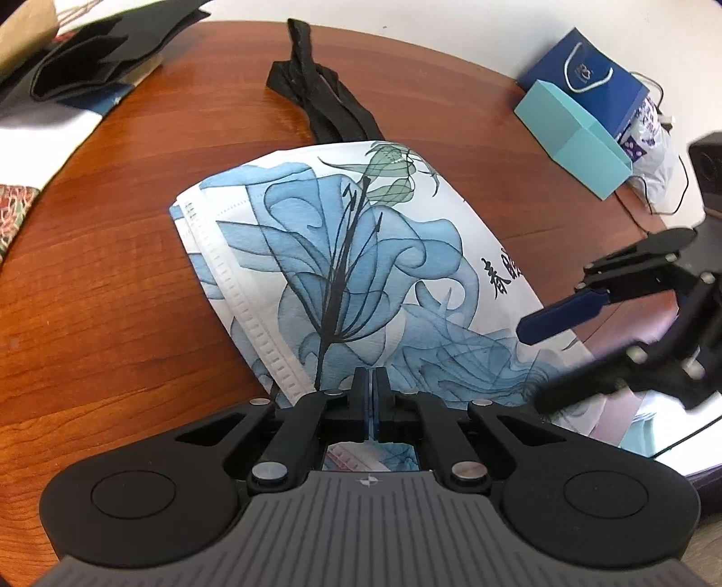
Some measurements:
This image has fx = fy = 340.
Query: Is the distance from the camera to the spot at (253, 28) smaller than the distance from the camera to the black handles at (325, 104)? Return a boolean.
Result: false
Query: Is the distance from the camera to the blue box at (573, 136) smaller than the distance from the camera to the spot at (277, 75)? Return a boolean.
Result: false
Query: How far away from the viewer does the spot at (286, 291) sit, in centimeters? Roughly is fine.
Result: 17cm
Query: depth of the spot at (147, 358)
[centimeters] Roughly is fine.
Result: 14cm
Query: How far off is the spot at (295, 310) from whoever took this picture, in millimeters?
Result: 170mm
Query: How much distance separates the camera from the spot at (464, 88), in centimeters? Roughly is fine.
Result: 47cm
